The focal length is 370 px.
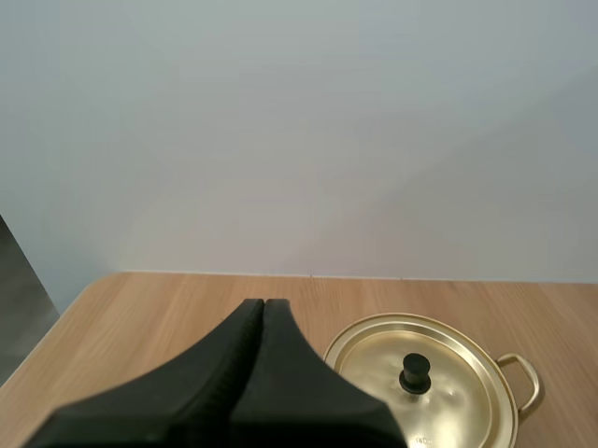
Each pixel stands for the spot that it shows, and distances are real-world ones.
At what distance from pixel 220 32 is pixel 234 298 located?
34.1cm

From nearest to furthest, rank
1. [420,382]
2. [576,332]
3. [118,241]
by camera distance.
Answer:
1. [420,382]
2. [576,332]
3. [118,241]

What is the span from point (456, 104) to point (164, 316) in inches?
17.99

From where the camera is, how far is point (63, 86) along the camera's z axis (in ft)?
1.37

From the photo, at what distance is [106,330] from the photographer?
1.550 feet

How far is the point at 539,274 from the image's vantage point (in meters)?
0.54

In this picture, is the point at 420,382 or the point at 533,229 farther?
the point at 533,229

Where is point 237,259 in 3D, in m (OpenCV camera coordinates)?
(-0.104, 0.056, 0.557)

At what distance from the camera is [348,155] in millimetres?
454

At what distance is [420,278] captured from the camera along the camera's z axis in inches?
22.00

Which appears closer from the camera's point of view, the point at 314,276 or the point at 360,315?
the point at 360,315

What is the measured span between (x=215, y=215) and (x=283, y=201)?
100 mm

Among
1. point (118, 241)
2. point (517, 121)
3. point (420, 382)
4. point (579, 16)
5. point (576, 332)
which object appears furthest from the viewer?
point (118, 241)

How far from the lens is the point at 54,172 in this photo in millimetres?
485

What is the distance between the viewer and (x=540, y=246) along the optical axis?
1.693 feet

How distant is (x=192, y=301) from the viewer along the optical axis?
0.52 metres

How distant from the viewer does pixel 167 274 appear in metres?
0.57

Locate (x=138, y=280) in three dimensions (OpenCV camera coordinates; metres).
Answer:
(-0.257, 0.088, 0.557)

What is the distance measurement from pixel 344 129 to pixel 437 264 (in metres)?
0.26

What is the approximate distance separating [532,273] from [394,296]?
21.4 centimetres

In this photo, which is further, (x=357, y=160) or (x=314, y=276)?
(x=314, y=276)

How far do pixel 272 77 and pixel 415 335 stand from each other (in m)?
0.32

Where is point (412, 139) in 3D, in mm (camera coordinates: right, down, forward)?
(129, -101, 439)
